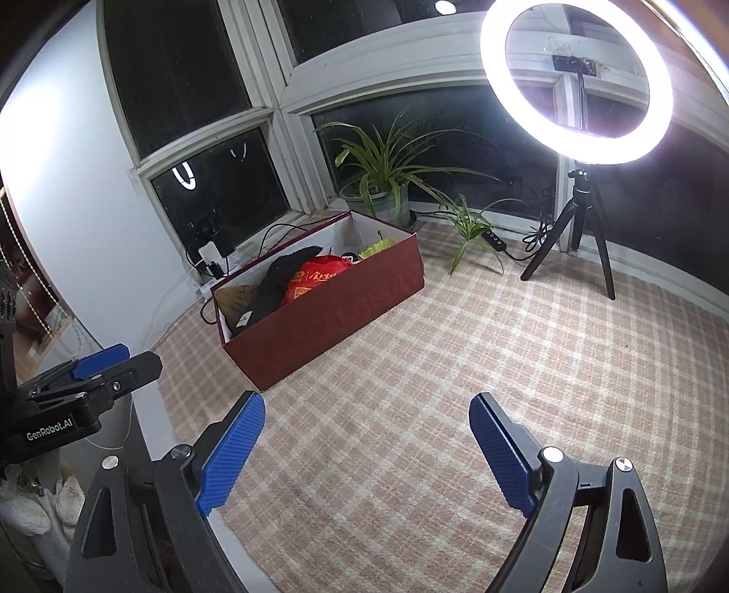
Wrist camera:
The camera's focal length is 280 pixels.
range to pixel (450, 132): 46.8 cm
pixel (534, 149) vs pixel (161, 283) nearer: pixel (534, 149)
depth of pixel (300, 387): 34.6 cm
depth reading for pixel (536, 498): 5.4 cm
pixel (185, 184) depth estimate: 56.0 cm
